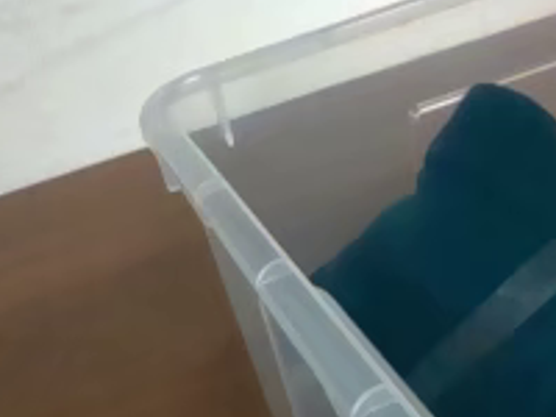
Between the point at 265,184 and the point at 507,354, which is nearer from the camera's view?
the point at 507,354

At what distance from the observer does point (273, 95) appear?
1.065ft

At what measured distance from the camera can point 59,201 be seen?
1.896ft

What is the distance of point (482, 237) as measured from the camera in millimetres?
295

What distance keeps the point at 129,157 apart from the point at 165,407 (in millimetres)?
274

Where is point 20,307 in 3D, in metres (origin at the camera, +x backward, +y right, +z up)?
(-0.470, -0.139, -0.053)

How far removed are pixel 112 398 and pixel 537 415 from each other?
19.9 centimetres

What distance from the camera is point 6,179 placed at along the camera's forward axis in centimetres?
60.6

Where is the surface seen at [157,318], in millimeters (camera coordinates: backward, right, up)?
(-438, -60, -54)

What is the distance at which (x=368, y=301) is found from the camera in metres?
0.30

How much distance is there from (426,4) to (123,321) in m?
0.21

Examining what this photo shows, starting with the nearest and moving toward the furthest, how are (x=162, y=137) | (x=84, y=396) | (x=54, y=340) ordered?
(x=162, y=137)
(x=84, y=396)
(x=54, y=340)

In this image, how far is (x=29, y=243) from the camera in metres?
0.53

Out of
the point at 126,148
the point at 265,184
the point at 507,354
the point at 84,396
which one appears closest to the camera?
the point at 507,354

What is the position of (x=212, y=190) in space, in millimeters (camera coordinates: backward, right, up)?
(-249, -19, 5)

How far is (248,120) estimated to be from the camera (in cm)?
32.4

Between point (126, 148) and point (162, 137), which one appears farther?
point (126, 148)

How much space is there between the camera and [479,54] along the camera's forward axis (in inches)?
13.72

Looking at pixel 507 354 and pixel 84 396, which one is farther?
pixel 84 396

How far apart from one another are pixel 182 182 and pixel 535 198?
0.366 feet

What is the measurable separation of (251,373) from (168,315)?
0.07 m

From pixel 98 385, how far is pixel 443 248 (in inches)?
7.00

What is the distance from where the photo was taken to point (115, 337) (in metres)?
0.43
